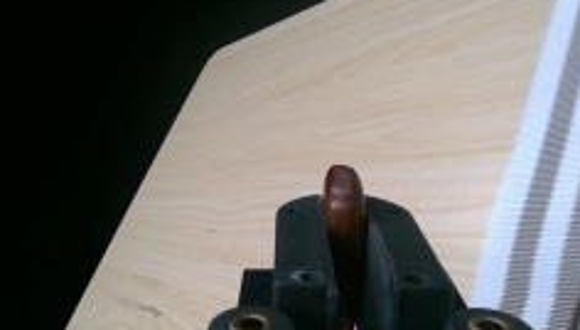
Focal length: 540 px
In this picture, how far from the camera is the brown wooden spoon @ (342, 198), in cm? 9.7 cm
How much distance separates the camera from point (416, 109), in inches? 13.6 in
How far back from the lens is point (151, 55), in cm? 126.1 cm
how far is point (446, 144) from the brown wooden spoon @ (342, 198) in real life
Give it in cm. 22.7 cm
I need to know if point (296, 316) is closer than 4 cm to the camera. no
